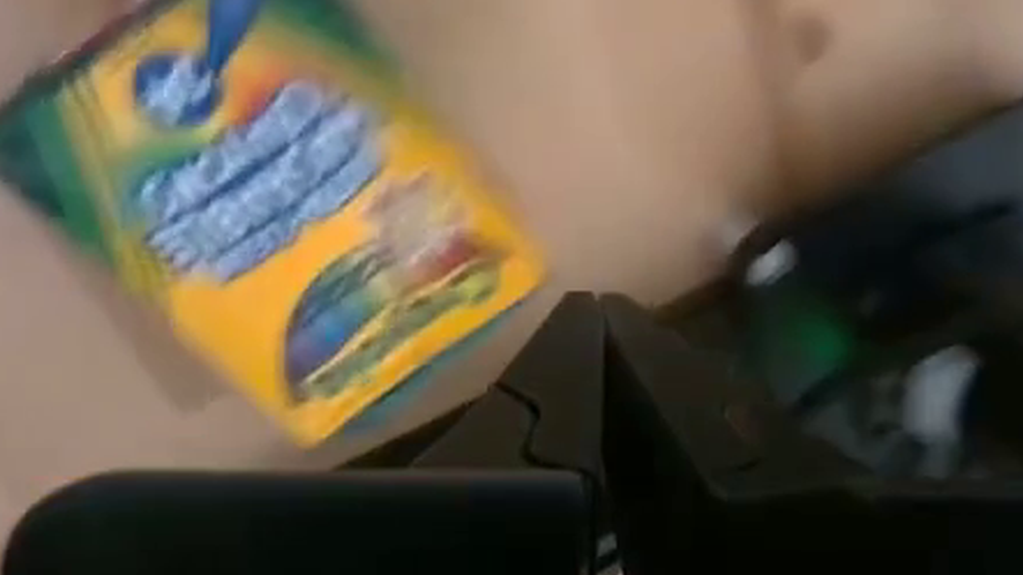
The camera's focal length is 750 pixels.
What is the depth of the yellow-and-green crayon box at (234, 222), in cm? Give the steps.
True span: about 6.7 cm
Edge pixels: (144, 294), (401, 90)
Span in the image = sqrt((401 - 144)^2 + (294 - 90)^2) = 328 px
Distance = focal length * true span / span in the image = 750 * 6.7 / 328 = 15.3 cm
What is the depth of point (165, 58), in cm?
13.7
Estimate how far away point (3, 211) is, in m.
0.162
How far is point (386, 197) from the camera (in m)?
0.160
